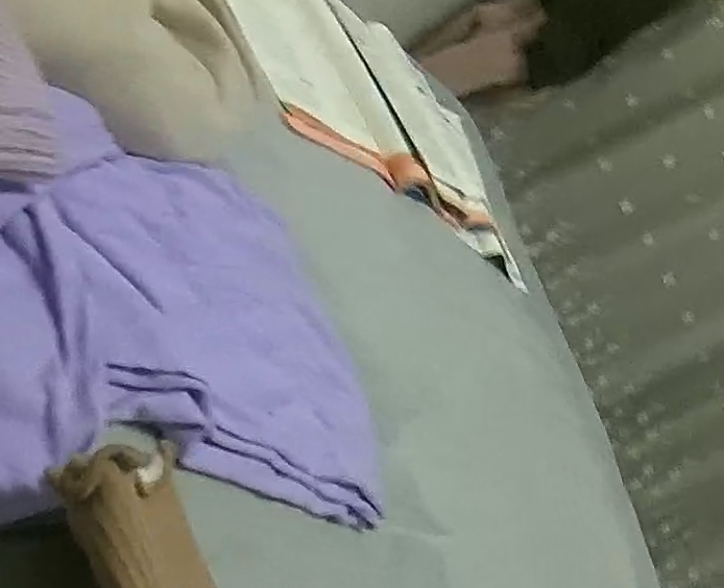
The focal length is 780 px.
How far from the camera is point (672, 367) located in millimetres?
2109

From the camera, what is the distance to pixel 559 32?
2.032 m

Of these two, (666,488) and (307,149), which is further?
(666,488)

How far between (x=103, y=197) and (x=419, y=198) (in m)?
0.563

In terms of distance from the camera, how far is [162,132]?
11.03 inches

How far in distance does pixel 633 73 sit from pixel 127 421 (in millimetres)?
2333

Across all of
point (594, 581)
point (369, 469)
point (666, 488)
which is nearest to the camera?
point (369, 469)

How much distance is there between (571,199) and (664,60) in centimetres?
55.2

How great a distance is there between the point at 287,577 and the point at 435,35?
2171mm

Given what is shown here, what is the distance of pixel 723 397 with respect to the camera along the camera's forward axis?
2039mm

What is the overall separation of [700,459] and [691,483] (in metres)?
0.072

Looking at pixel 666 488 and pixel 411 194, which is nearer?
pixel 411 194

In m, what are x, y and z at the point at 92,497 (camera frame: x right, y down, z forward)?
(-0.050, 0.038, 0.135)

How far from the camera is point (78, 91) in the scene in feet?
0.786

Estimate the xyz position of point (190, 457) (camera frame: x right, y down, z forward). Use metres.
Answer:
(-0.051, 0.049, 0.226)

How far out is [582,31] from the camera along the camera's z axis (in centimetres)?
203.1

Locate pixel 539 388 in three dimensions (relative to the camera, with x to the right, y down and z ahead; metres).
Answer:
(0.200, 0.097, 0.853)

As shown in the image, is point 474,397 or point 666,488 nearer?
point 474,397

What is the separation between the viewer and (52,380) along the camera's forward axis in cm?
18.7

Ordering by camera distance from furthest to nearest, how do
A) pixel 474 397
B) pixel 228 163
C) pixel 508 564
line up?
pixel 474 397 → pixel 508 564 → pixel 228 163

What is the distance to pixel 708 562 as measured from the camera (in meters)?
1.998

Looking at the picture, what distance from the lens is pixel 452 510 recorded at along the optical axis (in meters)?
0.427

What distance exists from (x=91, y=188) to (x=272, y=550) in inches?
5.22
